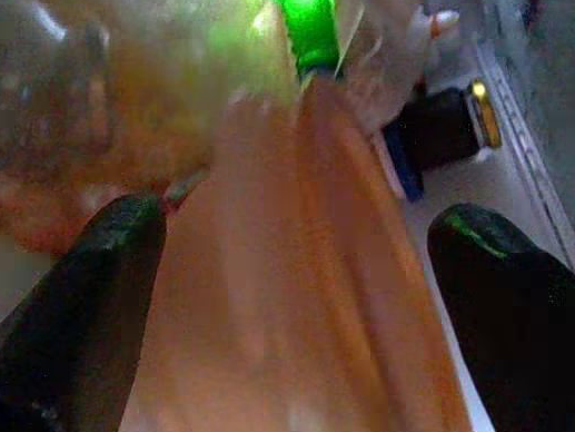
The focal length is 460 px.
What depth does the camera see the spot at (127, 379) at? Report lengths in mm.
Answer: About 78mm from the camera.
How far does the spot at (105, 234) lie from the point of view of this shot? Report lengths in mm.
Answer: Roughly 78mm.
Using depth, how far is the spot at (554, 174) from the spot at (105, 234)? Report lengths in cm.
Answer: Estimated: 43.6cm.
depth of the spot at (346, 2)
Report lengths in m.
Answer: Somewhere near 0.229m.
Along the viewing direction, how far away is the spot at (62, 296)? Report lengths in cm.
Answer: Approximately 6.4cm.
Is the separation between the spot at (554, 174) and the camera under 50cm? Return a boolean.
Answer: true
